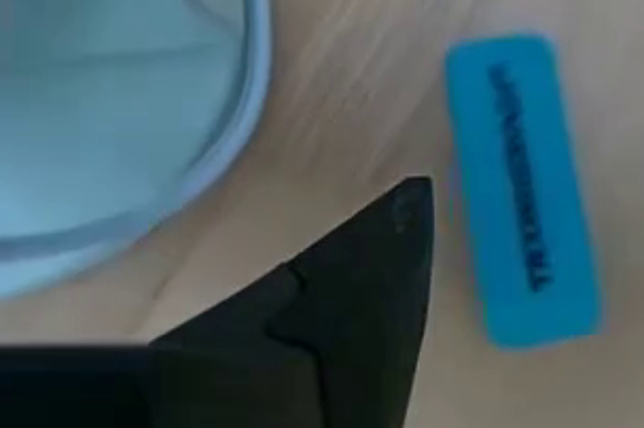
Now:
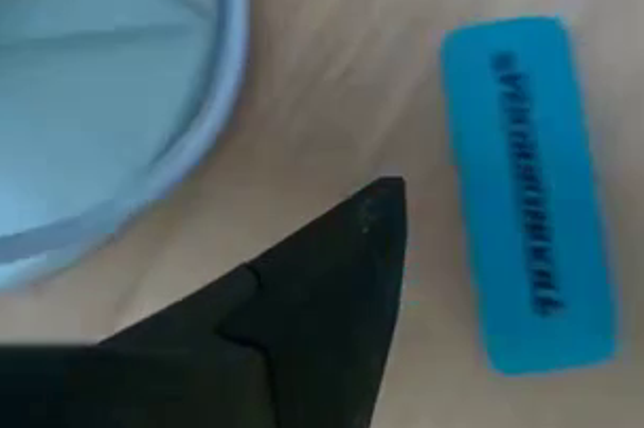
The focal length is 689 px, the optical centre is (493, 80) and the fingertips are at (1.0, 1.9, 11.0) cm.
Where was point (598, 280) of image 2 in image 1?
[583, 262]
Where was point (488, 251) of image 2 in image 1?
[487, 236]
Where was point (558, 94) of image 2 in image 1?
[544, 102]
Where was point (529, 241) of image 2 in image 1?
[523, 227]
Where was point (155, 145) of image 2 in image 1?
[191, 150]
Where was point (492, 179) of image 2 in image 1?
[490, 175]
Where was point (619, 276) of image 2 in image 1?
[600, 260]
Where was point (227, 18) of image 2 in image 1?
[253, 36]
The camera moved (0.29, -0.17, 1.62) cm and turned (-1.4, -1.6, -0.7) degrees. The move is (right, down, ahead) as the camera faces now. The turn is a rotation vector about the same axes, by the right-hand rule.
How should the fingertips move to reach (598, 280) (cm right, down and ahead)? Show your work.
Match in image 1: (583, 262)
Lens distortion: small
Without the rotation = (583, 262) rotated by (1.4, 1.6, 0.7) degrees = (600, 246)
Shift in y = 246 - 280 = -34 px
Pixels from centre = 246 - 80 = 166 px
Depth = (focal length * move down - pixels from centre * move ahead) / shift = (689 * (-0.17) - 166 * 1.62) / (-34) = (-117.13 - 268.92) / (-34) = -386.05 / (-34) = 11.4 cm
Right of the camera = (x - centre x) * depth / focal length = (598 - 493) * 11.4 / 689 = 1.7 cm
Down from the camera = (y - centre y) * depth / focal length = (280 - 80) * 11.4 / 689 = 3.3 cm
Offset = (right, down, depth) - fingertips = (1.7, 3.3, 11.4) - (1.0, 1.9, 11.0) = (0.7, 1.4, 0.4) cm
If I closed now, would that point be between the fingertips? maybe
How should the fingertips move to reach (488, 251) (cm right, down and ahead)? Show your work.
Match in image 1: (487, 236)
Lens distortion: small
Without the rotation = (487, 236) rotated by (1.4, 1.6, 0.7) degrees = (504, 218)
Shift in y = 218 - 251 = -33 px
Pixels from centre = 218 - 80 = 138 px
Depth = (focal length * move down - pixels from centre * move ahead) / shift = (689 * (-0.17) - 138 * 1.62) / (-33) = (-117.13 - 223.56) / (-33) = -340.69 / (-33) = 10.3 cm
Right of the camera = (x - centre x) * depth / focal length = (488 - 493) * 10.3 / 689 = -0.1 cm
Down from the camera = (y - centre y) * depth / focal length = (251 - 80) * 10.3 / 689 = 2.6 cm
Offset = (right, down, depth) - fingertips = (-0.1, 2.6, 10.3) - (1.0, 1.9, 11.0) = (-1.1, 0.7, -0.7) cm
If I closed now, would that point be between the fingertips? yes
